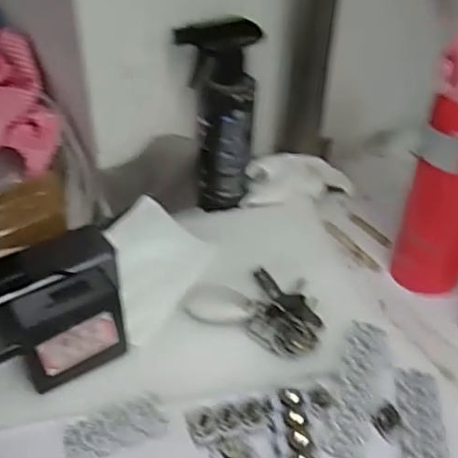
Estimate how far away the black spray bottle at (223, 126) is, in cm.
56.6
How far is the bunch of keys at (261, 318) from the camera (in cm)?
48.5
